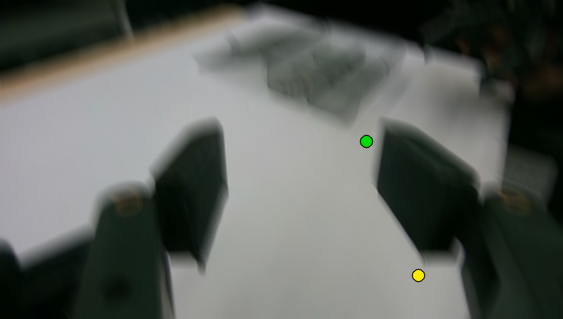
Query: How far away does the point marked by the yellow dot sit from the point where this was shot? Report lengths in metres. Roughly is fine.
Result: 0.21
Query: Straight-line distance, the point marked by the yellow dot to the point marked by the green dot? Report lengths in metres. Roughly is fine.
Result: 0.15
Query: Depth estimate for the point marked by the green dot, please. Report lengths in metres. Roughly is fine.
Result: 0.32
